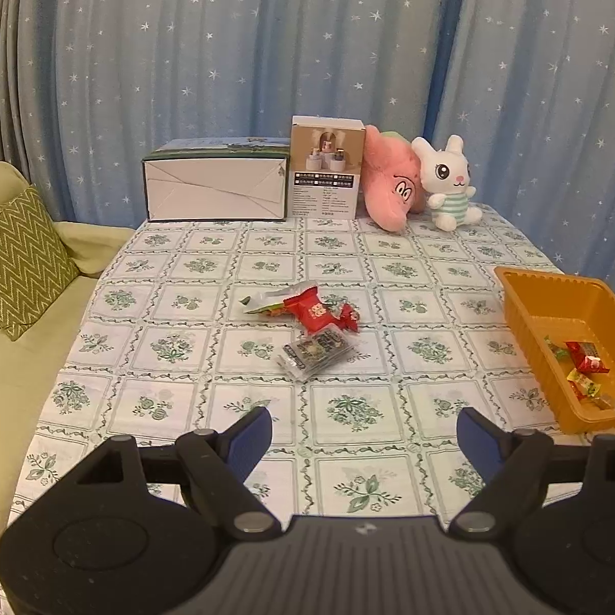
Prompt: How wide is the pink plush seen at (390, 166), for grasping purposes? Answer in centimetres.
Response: 11.5 centimetres.

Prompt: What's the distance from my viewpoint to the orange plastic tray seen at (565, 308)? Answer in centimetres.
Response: 52.9 centimetres.

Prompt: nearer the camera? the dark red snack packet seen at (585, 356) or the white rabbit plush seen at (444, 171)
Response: The dark red snack packet.

